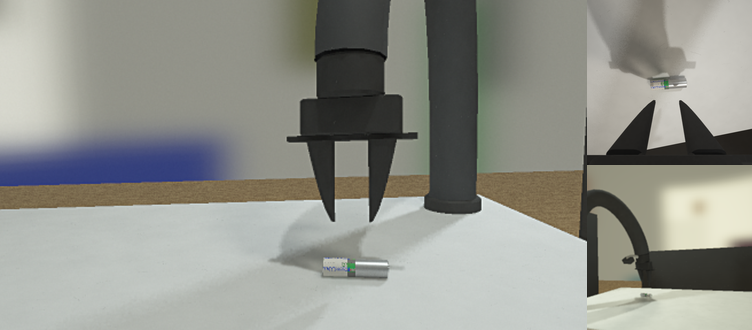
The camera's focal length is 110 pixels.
<question>Which one is closer up, the surface at (x=718, y=72) or the surface at (x=631, y=45)?
Options: the surface at (x=631, y=45) | the surface at (x=718, y=72)</question>
<answer>the surface at (x=631, y=45)</answer>
<question>Do you think the surface at (x=613, y=101) or the battery at (x=668, y=84) is closer to the camera?
Options: the surface at (x=613, y=101) | the battery at (x=668, y=84)</question>
<answer>the battery at (x=668, y=84)</answer>
<question>Tell me if the surface at (x=595, y=154) is beyond 0.14 meters from the camera.
Options: Yes | No</question>
<answer>Yes</answer>
<question>Determine whether the surface at (x=656, y=63) is located at a distance greater than 0.25 meters from the camera.
Options: Yes | No</question>
<answer>No</answer>
<question>Is the surface at (x=617, y=101) nearer to the camera than the surface at (x=669, y=131), or the other way round?
Options: the surface at (x=617, y=101) | the surface at (x=669, y=131)</question>
<answer>the surface at (x=617, y=101)</answer>
<question>How far would I have to move to get from the surface at (x=613, y=101) to the surface at (x=669, y=131) in a straight line?
Options: 0.298 meters | 0.162 meters</question>
<answer>0.162 meters</answer>
<question>Q: distance between the battery at (x=668, y=84) and the surface at (x=631, y=45)?
Options: 0.050 meters | 0.088 meters | 0.028 meters | 0.016 meters</question>
<answer>0.088 meters</answer>
